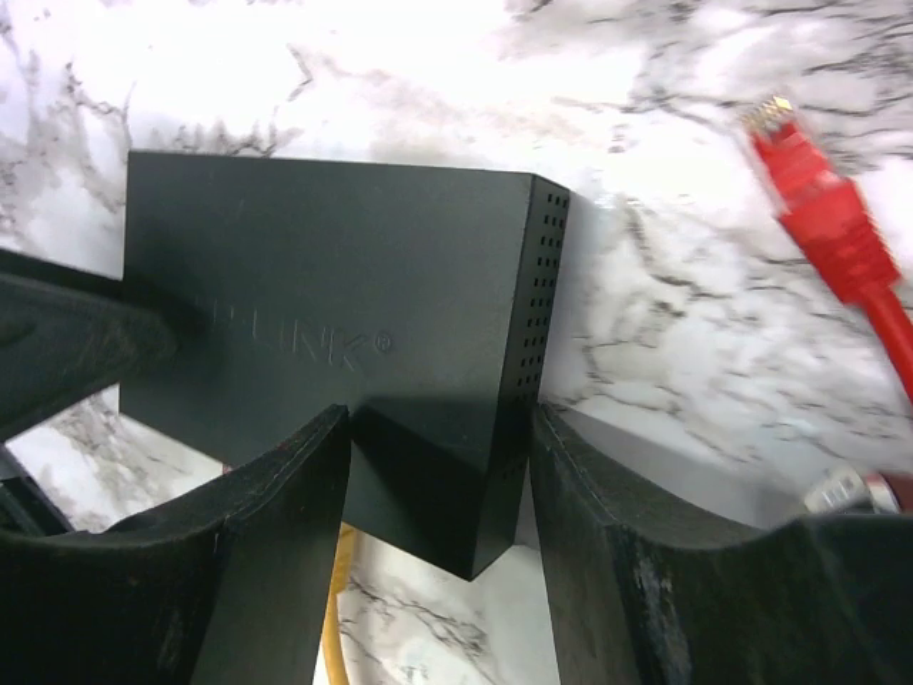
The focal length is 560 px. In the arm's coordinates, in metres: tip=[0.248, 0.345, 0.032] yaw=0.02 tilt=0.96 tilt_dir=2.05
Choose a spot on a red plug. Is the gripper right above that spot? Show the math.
Red plug: at (825, 214)
Going straight down, the gripper lands at: (437, 419)
Offset right in the image ≈ 0.087 m
Offset up in the image ≈ 0.046 m
Image right, in the arm's axes = (cos(yaw), sin(yaw)) = (cos(0.02), sin(0.02)) = (1.000, 0.020)
Image up, in the arm's axes = (-sin(yaw), cos(yaw)) = (-0.020, 1.000)
Move = offset right * image right + offset up * image up = 0.087 * (1.000, 0.020) + 0.046 * (-0.020, 1.000) = (0.086, 0.048) m
Goal = tip + move = (0.248, 0.345) + (0.086, 0.048) = (0.334, 0.393) m
Length of the move = sqrt(0.086^2 + 0.048^2) = 0.098 m
Lined up (within 0.02 m)? 0.098 >= 0.02, so no
